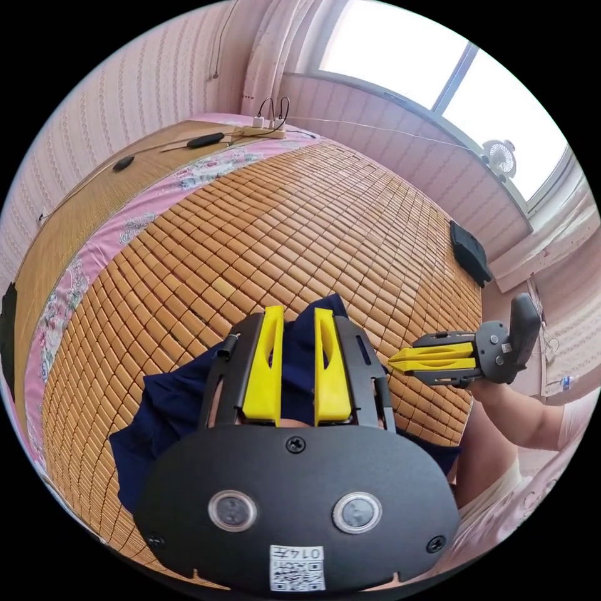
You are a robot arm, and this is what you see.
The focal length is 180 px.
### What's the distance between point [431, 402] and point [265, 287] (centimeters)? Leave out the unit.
37.8

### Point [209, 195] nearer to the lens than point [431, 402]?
No

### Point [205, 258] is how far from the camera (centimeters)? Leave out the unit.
27.5

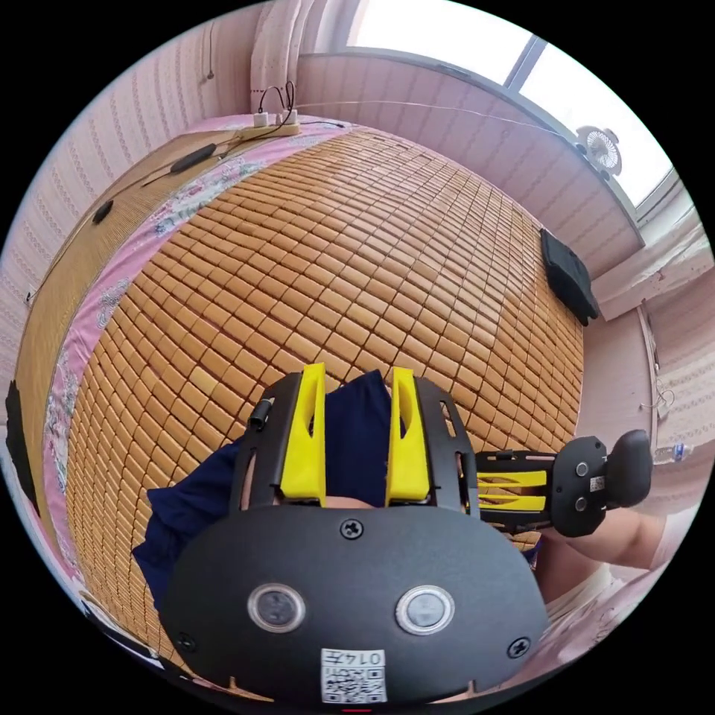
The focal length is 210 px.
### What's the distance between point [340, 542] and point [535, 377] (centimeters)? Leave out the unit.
38.6

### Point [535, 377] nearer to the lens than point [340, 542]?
No

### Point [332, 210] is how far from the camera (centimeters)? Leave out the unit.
29.7

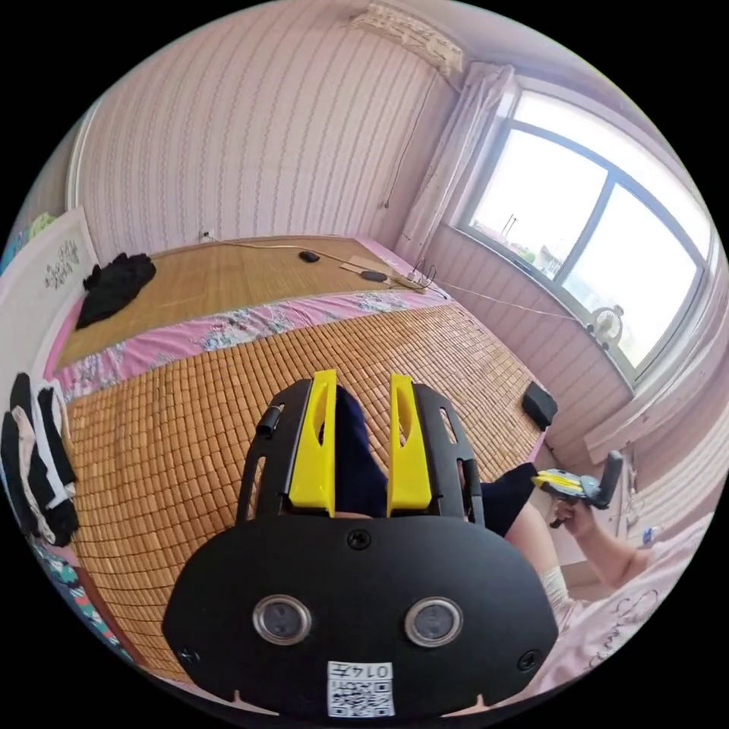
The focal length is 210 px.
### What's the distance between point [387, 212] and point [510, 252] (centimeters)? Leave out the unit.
119.1

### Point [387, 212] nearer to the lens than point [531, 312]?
No

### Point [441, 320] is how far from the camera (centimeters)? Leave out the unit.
108.4

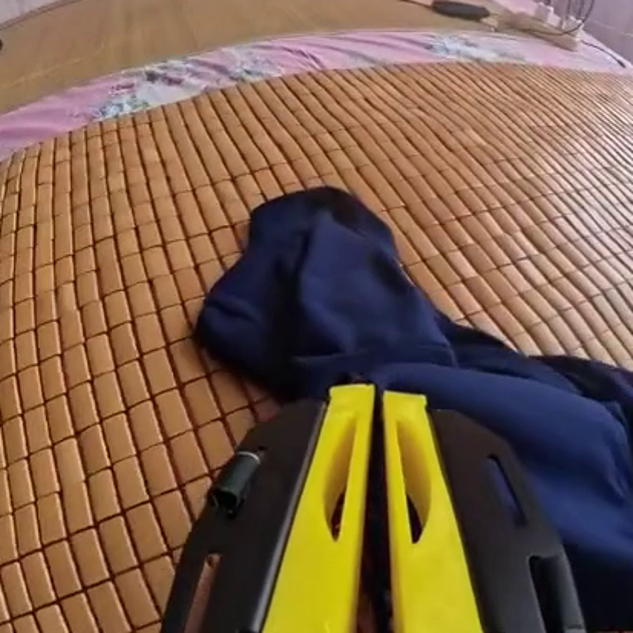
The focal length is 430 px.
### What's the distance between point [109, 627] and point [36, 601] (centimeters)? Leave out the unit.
6.6

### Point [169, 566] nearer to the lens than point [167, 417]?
Yes

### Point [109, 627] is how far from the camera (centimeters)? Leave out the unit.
23.6

